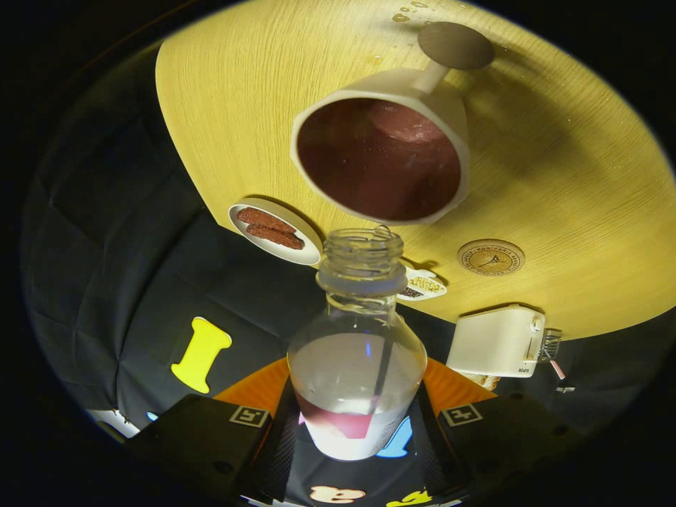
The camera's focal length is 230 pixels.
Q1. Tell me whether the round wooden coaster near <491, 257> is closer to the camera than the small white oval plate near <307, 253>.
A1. Yep.

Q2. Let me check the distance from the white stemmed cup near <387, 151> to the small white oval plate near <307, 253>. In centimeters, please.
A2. 34.6 centimeters.

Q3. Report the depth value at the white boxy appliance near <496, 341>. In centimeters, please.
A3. 30.6 centimeters.

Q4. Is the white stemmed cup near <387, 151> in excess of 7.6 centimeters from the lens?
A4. Yep.

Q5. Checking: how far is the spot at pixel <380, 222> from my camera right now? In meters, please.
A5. 0.117 meters.

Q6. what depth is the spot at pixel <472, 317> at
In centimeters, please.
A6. 42.2 centimeters.

